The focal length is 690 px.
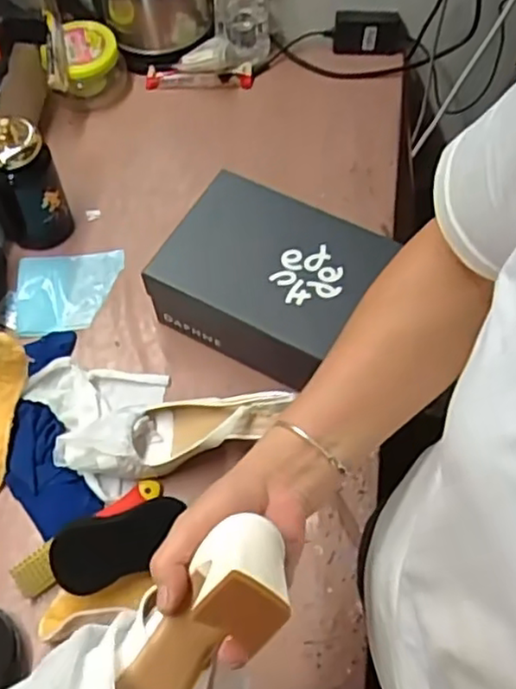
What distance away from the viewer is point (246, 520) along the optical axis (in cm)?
40.2

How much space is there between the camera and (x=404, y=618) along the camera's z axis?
42.5cm

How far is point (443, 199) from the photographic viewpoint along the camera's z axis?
41.1 centimetres

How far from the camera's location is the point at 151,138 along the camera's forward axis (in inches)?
37.20

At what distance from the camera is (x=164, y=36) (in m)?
0.959

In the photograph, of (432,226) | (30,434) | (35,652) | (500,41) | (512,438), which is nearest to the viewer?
(512,438)

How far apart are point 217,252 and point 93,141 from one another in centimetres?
33.1

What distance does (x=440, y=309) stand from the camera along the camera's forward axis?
0.445 metres

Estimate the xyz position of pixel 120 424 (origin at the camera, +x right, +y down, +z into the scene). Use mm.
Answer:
(-134, 78, 662)

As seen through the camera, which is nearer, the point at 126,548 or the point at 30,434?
the point at 126,548

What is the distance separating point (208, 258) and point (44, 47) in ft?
1.305

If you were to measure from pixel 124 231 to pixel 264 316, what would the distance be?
271 mm

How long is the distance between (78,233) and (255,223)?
250 millimetres

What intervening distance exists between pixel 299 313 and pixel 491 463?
379 millimetres

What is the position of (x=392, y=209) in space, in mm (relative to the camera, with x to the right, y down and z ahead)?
(162, -162, 850)

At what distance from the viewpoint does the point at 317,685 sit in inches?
23.11

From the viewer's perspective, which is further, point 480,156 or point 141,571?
point 141,571

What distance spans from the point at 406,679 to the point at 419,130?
0.711m

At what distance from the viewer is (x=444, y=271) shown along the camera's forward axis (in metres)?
0.453

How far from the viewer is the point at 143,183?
897 mm

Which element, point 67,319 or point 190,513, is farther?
point 67,319

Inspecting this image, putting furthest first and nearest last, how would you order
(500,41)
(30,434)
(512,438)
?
1. (500,41)
2. (30,434)
3. (512,438)

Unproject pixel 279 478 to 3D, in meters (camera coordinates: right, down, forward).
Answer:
(0.014, 0.085, 0.430)
